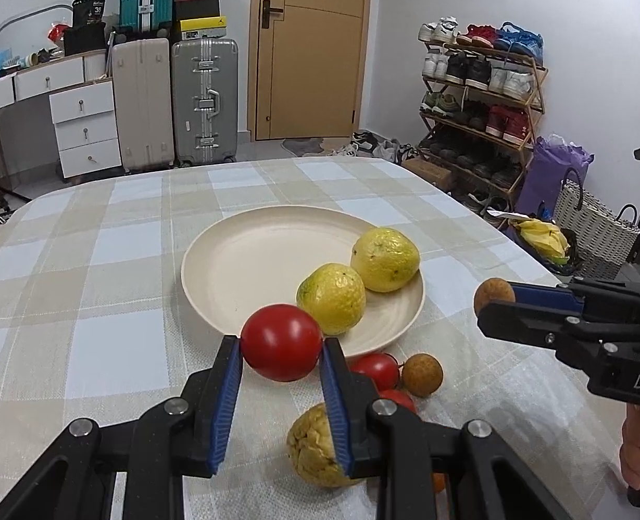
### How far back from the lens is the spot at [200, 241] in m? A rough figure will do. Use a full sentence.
Looking through the camera, the spot at [200, 241] is about 0.3 metres away.

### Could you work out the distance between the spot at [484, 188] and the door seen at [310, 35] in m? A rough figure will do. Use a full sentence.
A string stretched from the spot at [484, 188] to the door seen at [310, 35] would measure 2.2 metres.

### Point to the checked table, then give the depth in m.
[80, 269], 0.3 metres

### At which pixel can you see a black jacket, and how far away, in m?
I can't answer that: there isn't a black jacket in the photo.

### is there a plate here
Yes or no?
Yes.

